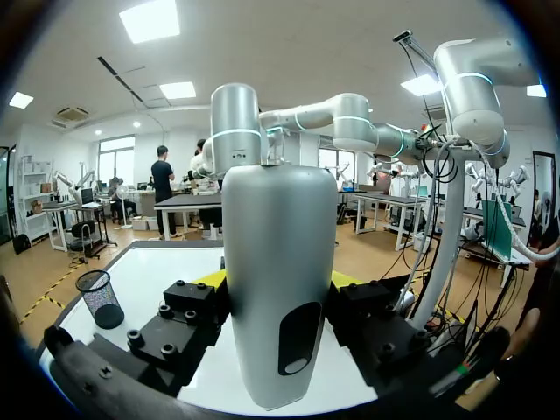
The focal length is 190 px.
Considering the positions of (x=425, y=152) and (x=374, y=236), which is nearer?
(x=425, y=152)

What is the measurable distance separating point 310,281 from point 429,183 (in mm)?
5596

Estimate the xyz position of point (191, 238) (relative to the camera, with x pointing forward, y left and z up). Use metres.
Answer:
(2.229, 1.169, -0.452)

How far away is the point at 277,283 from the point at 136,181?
607.5 centimetres

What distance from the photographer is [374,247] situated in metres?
2.590

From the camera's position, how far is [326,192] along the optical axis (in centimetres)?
7.8

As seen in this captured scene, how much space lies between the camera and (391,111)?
128.25 inches

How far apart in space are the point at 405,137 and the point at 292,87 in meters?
2.948

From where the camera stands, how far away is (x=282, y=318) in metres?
0.074

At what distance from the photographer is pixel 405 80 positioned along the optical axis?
74.32 inches

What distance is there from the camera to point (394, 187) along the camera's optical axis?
5.188m

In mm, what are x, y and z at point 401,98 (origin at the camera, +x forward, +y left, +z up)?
(2517, -2314, 2015)

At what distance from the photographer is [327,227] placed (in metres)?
0.079

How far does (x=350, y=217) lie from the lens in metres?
4.117

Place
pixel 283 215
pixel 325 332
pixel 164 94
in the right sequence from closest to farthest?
1. pixel 283 215
2. pixel 325 332
3. pixel 164 94

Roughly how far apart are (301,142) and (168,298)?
5529 mm

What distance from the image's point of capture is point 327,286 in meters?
0.085

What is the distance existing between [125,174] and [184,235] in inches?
163.00

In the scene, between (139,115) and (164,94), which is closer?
(164,94)

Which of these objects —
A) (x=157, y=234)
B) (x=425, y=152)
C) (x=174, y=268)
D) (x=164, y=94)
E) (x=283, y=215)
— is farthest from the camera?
(x=157, y=234)

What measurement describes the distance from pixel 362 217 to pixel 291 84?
9.245 feet

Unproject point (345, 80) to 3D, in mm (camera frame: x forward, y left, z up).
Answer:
(2382, -1069, 2009)

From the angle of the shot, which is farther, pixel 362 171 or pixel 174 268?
pixel 362 171
